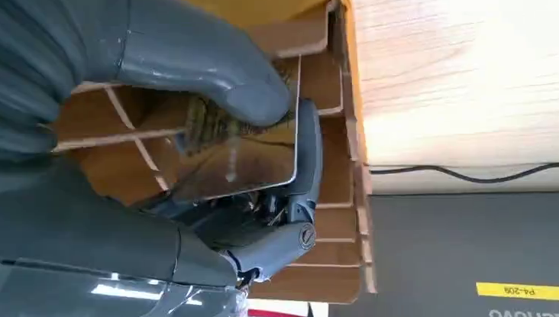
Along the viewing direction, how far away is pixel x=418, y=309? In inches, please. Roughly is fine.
~12 inches
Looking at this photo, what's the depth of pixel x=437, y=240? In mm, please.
~352 millimeters
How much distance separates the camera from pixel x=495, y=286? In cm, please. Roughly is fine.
~31 centimeters
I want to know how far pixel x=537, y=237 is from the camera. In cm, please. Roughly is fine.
~32 centimeters
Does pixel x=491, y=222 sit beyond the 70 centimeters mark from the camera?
no
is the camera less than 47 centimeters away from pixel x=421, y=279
yes
